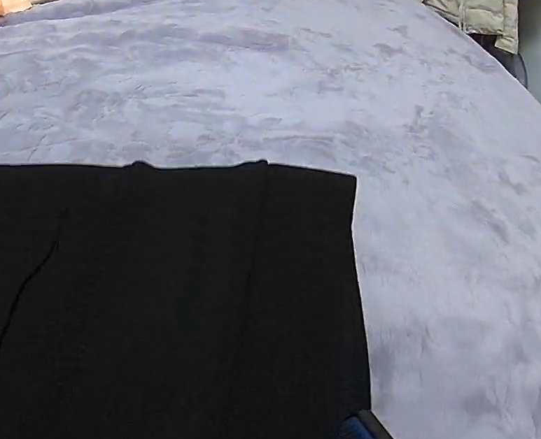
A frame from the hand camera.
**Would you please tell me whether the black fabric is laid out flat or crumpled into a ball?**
The black fabric is laid out mostly flat, with a few creases.

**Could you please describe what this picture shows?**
A piece of black fabric lies on a pale lilac-grey, soft-looking cover, with part of a beige item visible at the top right and a bit of a dark blue and black object at the bottom edge.

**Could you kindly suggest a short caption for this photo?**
Black cloth spread out on a pale lilac cover.

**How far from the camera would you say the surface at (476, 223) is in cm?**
29.1

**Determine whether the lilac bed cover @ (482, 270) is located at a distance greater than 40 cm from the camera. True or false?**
False

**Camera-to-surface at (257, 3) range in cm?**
66.1

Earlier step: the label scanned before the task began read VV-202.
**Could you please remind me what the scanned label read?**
The scanned label read VV-202.

